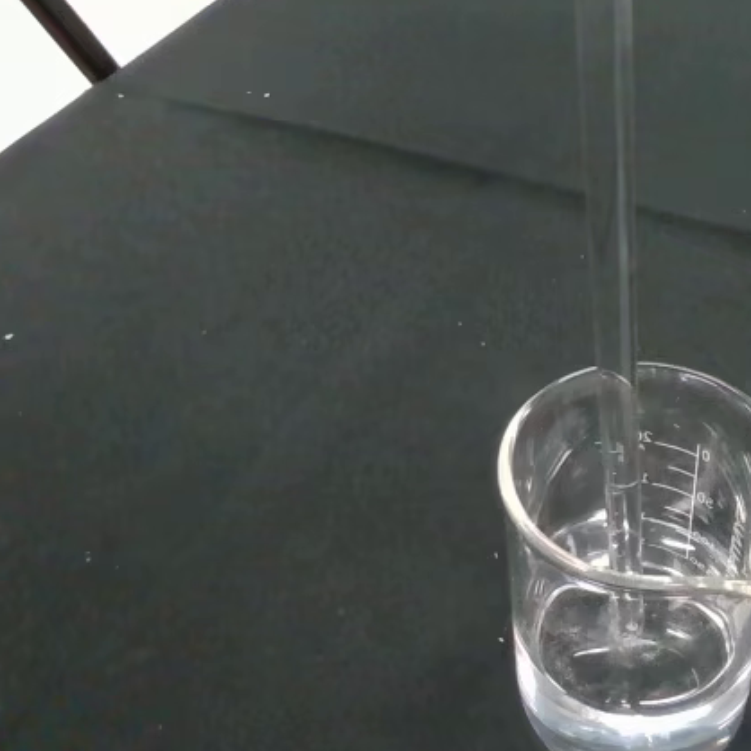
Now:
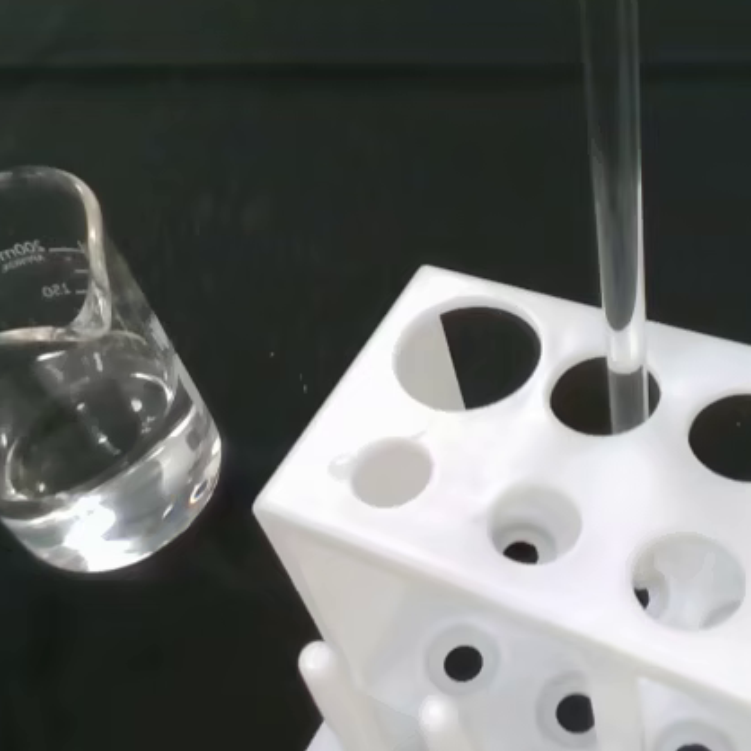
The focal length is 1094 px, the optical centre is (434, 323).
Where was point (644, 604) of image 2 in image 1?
out of view
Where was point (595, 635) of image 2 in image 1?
out of view
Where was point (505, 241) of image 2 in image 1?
out of view
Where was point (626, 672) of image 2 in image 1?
out of view
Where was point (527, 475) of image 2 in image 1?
out of view
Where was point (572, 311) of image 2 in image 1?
out of view
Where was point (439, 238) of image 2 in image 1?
out of view
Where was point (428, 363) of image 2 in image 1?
out of view
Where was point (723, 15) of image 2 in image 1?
out of view
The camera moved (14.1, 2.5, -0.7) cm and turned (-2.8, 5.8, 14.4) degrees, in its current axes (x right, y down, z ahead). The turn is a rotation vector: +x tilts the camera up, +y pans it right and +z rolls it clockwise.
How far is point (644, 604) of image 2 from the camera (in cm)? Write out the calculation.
In image 1: out of view, so can't triangulate
Estimated depth ~ 19.8 cm
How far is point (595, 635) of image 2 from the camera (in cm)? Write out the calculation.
In image 1: out of view, so can't triangulate
Estimated depth ~ 18.4 cm
